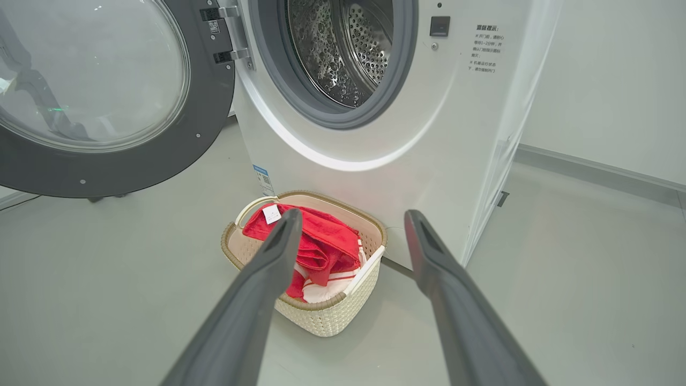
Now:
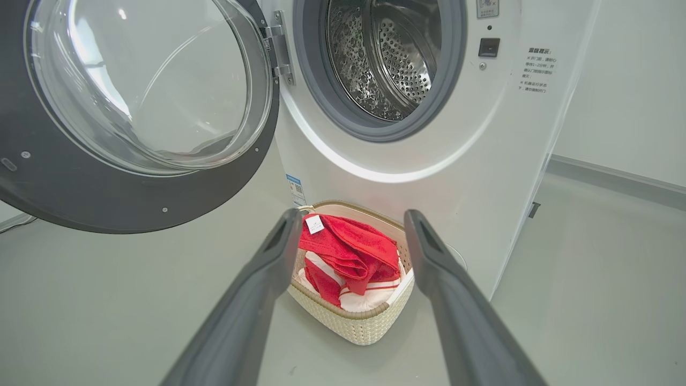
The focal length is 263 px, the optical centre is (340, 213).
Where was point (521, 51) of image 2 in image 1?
[469, 29]
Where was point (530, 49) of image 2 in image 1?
[478, 26]
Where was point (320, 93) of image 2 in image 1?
[280, 78]
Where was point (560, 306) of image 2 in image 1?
[524, 294]
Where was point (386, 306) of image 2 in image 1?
[342, 296]
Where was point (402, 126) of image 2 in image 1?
[362, 112]
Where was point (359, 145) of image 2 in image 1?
[321, 133]
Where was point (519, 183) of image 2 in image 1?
[474, 168]
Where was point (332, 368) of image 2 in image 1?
[293, 360]
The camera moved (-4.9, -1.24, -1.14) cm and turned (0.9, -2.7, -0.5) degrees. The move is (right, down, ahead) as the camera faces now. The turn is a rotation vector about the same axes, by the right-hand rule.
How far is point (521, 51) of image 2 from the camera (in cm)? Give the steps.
Same point in image 1: (469, 29)
Lens distortion: too large to triangulate
Depth ≈ 29.0 cm
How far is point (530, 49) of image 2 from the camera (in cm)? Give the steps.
Same point in image 1: (478, 26)
Lens distortion: too large to triangulate
Depth ≈ 28.3 cm
